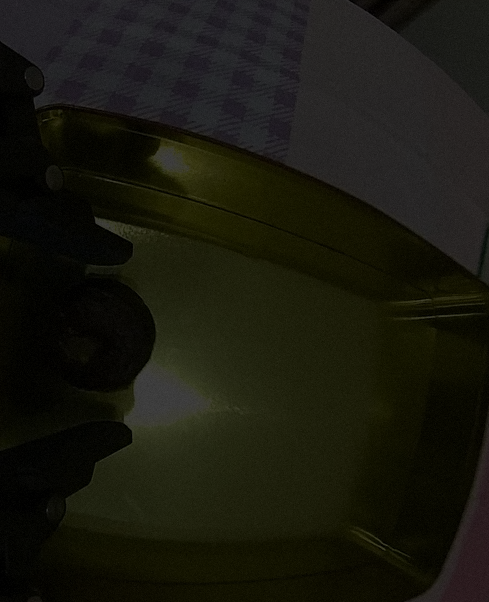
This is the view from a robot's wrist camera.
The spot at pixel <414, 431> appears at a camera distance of 0.191 meters.
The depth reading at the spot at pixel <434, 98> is 0.262 meters.
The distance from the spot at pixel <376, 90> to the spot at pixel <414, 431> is 0.239 meters.
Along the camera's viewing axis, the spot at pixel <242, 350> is 0.155 meters out.
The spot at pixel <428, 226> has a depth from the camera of 0.219 meters.
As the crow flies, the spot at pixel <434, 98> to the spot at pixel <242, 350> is 0.300 meters.
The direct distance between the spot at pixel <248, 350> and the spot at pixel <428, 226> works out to 0.159 meters.
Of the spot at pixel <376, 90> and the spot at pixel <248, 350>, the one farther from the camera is the spot at pixel <376, 90>.
